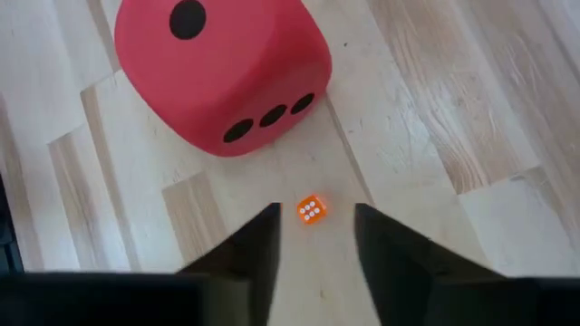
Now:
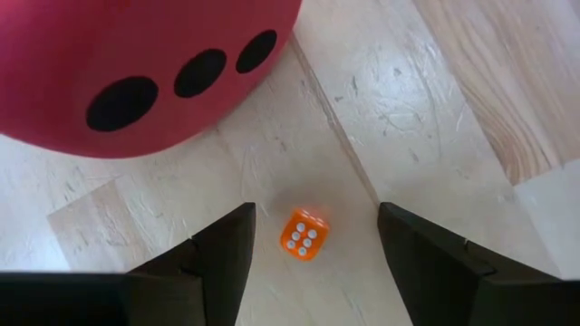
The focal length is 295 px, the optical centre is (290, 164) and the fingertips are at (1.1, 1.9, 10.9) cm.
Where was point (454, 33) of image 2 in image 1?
[426, 96]
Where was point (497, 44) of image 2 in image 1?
[451, 104]
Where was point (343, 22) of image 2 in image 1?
[356, 84]
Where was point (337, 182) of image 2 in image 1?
[344, 182]
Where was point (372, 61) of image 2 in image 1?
[373, 109]
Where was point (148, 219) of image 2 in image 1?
[223, 198]
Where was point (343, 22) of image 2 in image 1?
[357, 85]
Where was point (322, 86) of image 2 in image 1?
[340, 123]
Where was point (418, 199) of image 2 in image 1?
[395, 197]
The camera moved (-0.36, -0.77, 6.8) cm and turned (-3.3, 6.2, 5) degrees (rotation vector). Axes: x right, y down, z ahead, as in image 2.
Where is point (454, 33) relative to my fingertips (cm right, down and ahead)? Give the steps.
Match in image 1: (426, 96)
Lens distortion: small
Without the rotation = (426, 96) rotated by (3.3, -6.2, -5) degrees = (384, 71)
Shift in x = 384 - 454 = -70 px
Pixels from centre = 384 - 290 = 94 px
Depth = (focal length × move right - pixels from centre × move ahead) / shift = (295 × (-0.36) - 94 × 6.8) / (-70) = (-106.2 - 639.2) / (-70) = -745.4 / (-70) = 10.6 cm
Right of the camera = (x - centre x) × depth / focal length = (454 - 290) × 10.6 / 295 = 5.9 cm
Down from the camera = (y - centre y) × depth / focal length = (33 - 164) × 10.6 / 295 = -4.7 cm
Offset = (right, down, depth) - fingertips = (5.9, -4.7, 10.6) - (1.1, 1.9, 10.9) = (4.8, -6.6, -0.3) cm
Between the fingers? no
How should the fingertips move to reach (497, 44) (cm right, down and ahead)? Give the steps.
Match in image 1: (451, 104)
Lens distortion: small
Without the rotation = (451, 104) rotated by (3.3, -6.2, -5) degrees = (407, 78)
Shift in x = 407 - 497 = -90 px
Pixels from centre = 407 - 290 = 117 px
Depth = (focal length × move right - pixels from centre × move ahead) / shift = (295 × (-0.36) - 117 × 6.8) / (-90) = (-106.2 - 795.6) / (-90) = -901.8 / (-90) = 10.0 cm
Right of the camera = (x - centre x) × depth / focal length = (497 - 290) × 10.0 / 295 = 7.0 cm
Down from the camera = (y - centre y) × depth / focal length = (44 - 164) × 10.0 / 295 = -4.1 cm
Offset = (right, down, depth) - fingertips = (7.0, -4.1, 10.0) - (1.1, 1.9, 10.9) = (5.9, -6.0, -0.9) cm
Between the fingers? no
